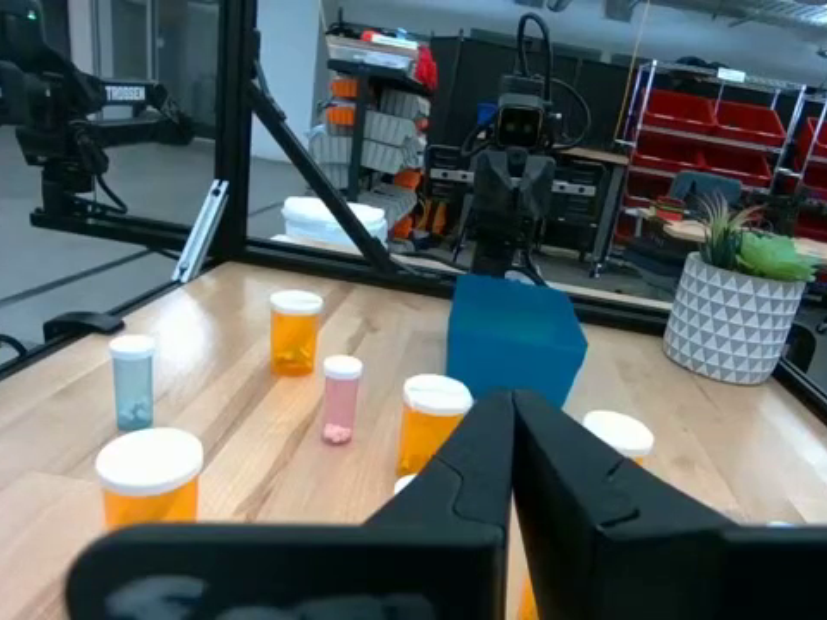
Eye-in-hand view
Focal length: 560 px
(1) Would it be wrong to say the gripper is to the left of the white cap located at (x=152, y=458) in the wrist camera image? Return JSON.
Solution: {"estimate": "yes"}
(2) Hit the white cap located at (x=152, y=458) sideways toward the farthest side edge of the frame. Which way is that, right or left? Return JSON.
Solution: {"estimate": "right"}
